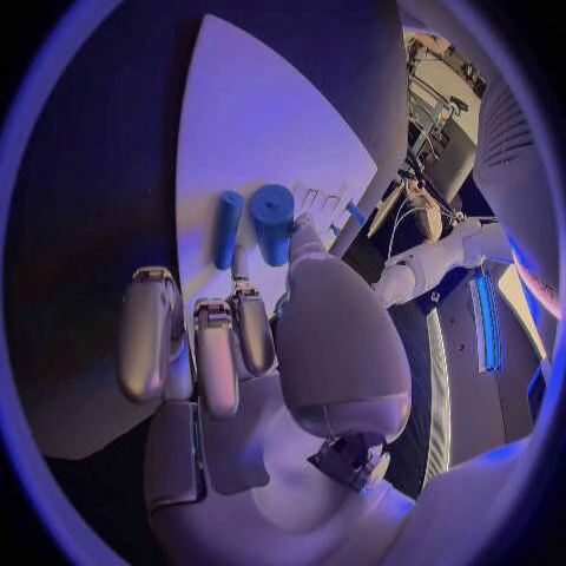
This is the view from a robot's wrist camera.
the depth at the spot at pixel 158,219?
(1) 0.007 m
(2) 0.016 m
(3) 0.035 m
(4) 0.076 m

(4) 0.076 m

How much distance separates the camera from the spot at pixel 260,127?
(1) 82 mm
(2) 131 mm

(1) 82 mm

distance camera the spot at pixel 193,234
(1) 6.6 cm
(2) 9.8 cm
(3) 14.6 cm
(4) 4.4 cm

(2) 9.8 cm

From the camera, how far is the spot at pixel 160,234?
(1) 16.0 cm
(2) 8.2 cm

(2) 8.2 cm

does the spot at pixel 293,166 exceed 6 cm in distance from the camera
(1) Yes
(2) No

(1) Yes

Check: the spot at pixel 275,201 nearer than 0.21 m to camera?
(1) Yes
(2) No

(1) Yes

